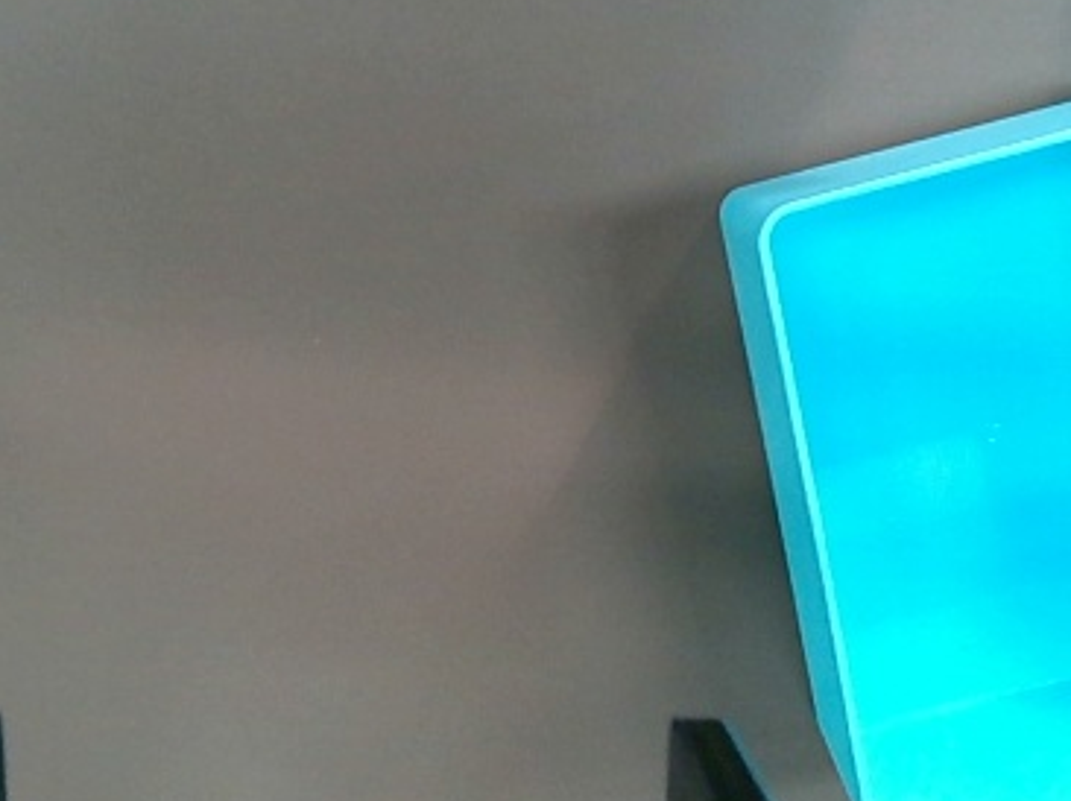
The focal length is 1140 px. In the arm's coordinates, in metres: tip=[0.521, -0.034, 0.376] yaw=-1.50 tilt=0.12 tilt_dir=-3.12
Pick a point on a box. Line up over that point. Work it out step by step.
Box: at (785, 413)
Spot straight below the gripper: (395, 270)
Offset right in the image ≈ 0.161 m
Offset up in the image ≈ -0.047 m
Image right, in the arm's axes = (cos(yaw), sin(yaw)) = (cos(-1.50), sin(-1.50)) = (0.071, -0.997)
Image up, in the arm's axes = (-sin(yaw), cos(yaw)) = (0.997, 0.071)
Move = offset right × image right + offset up × image up = 0.161 × (0.071, -0.997) + (-0.047) × (0.997, 0.071) = (-0.035, -0.164) m
New position = tip + move = (0.521, -0.034) + (-0.035, -0.164) = (0.486, -0.198) m
Length of the move = √((-0.035)² + (-0.164)²) = 0.168 m
Lined up to begin with (within 0.02 m)? 0.168 ≥ 0.02, so no
